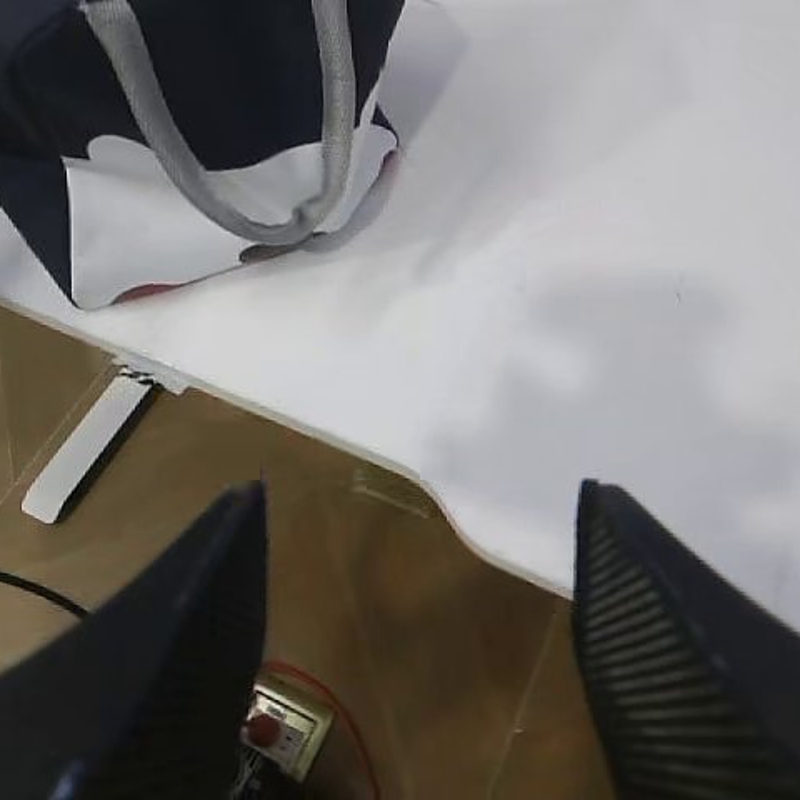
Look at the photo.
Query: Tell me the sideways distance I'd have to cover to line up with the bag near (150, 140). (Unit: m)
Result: left by 0.119 m
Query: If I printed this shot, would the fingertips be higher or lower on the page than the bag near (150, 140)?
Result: lower
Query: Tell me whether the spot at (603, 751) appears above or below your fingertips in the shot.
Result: below
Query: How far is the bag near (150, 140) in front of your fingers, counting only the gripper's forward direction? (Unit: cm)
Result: approximately 29.9 cm
